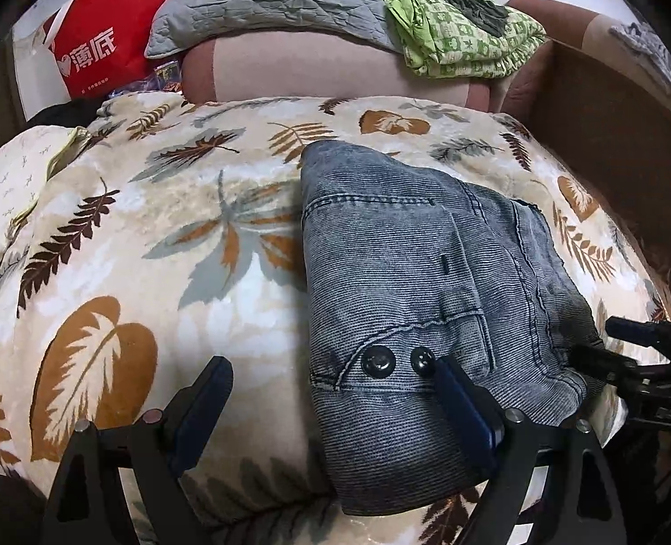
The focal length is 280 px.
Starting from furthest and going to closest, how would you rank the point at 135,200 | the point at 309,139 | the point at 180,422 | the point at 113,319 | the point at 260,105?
the point at 260,105, the point at 309,139, the point at 135,200, the point at 113,319, the point at 180,422

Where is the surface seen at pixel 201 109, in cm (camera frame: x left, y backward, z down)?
(25.9, -42.3, -32.3)

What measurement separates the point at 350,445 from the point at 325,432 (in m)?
0.015

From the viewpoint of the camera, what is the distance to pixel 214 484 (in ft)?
0.315

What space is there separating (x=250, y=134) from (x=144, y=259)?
0.236 meters

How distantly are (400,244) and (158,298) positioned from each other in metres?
0.161

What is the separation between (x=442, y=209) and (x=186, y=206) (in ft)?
0.707

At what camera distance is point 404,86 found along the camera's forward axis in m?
0.523

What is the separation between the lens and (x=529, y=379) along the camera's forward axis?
0.357ft

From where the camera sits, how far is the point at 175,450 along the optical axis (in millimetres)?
55

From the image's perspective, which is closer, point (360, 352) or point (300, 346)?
point (360, 352)

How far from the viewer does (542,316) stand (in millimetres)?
132

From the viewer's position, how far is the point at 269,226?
8.45 inches

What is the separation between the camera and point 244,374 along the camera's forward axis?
0.452 feet

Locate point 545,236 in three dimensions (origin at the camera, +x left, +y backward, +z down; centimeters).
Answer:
(-18.8, -19.1, -3.5)

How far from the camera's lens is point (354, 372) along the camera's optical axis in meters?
0.107

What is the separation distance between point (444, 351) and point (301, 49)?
635 mm

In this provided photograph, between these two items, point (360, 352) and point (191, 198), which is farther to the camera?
point (191, 198)

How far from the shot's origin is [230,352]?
0.145m

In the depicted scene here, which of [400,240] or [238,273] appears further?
[238,273]

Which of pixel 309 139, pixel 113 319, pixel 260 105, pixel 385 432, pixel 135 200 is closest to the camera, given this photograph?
pixel 385 432

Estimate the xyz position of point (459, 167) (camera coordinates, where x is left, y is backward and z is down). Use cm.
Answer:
(-16.4, -32.0, -14.0)

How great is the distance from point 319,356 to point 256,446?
59 millimetres
